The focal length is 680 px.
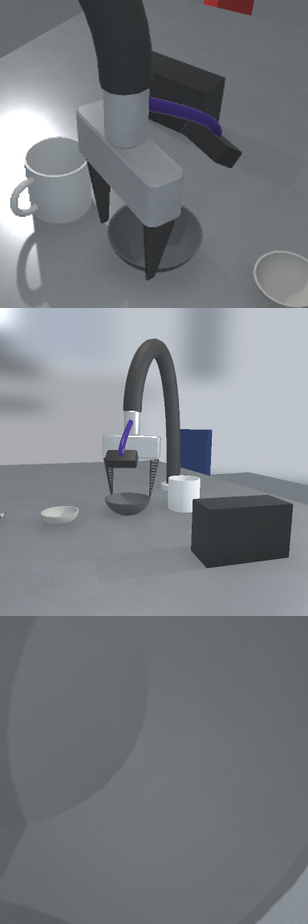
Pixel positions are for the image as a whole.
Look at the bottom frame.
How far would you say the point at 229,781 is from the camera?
14.4 centimetres

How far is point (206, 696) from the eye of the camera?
14.1 centimetres

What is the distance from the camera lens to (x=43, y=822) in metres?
0.158

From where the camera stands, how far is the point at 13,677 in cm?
13.9

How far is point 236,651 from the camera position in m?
0.131

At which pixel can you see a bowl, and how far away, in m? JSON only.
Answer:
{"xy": [5, 715], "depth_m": 0.143}
